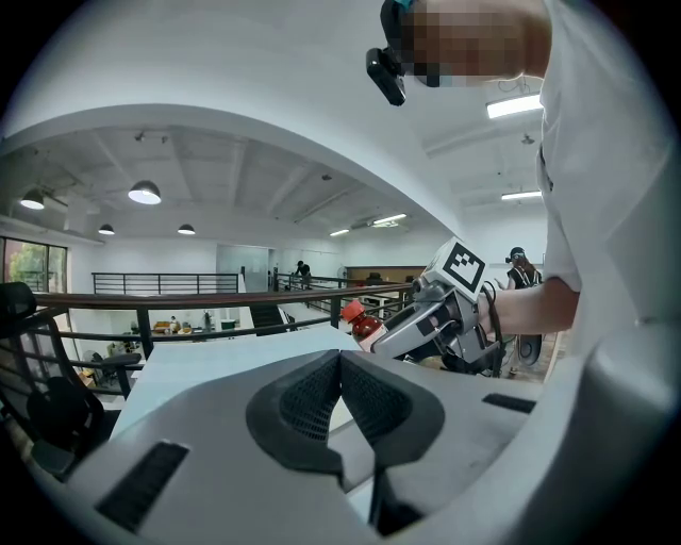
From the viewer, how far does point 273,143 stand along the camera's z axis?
1.032m

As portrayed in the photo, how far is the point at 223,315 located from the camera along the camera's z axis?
4.768 meters

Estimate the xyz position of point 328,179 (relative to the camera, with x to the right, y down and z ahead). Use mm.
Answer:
(-227, -1793, 2860)

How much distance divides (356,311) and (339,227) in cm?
654.4

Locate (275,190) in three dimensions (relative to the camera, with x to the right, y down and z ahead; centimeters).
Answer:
(-197.2, -248.8, 438.7)

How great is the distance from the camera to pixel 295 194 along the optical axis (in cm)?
463.2

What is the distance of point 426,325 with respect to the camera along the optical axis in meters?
0.180

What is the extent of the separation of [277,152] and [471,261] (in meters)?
3.985

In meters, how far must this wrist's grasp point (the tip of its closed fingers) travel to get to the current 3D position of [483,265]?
0.202

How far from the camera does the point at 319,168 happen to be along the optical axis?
11.080 feet

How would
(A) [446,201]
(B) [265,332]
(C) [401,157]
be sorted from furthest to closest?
1. (A) [446,201]
2. (C) [401,157]
3. (B) [265,332]

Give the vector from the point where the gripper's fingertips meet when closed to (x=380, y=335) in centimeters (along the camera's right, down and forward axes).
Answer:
(4.6, 3.2, 9.1)

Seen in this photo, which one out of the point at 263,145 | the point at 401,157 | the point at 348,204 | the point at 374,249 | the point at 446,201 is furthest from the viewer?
the point at 374,249

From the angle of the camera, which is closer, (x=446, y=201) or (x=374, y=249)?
(x=446, y=201)

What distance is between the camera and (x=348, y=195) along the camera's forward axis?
4.456 meters

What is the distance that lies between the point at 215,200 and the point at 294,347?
645.8cm

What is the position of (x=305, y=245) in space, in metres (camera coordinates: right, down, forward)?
(-1.301, -1.008, 6.014)

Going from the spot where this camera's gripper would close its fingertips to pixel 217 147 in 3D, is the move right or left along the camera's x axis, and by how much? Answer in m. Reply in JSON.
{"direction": "left", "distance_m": 2.571}

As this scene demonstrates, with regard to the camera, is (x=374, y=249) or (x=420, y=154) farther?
(x=374, y=249)

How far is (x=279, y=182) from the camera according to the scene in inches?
158.21

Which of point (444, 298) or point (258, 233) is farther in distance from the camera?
point (258, 233)

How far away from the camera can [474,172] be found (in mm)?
2662

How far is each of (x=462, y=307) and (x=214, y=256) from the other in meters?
6.737

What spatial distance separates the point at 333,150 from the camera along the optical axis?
1.174 metres

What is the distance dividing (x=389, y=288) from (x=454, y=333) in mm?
1630

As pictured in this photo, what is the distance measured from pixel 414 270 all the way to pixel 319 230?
3874mm

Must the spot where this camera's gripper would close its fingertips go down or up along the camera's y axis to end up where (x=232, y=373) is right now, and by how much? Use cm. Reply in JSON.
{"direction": "down", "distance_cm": 31.9}
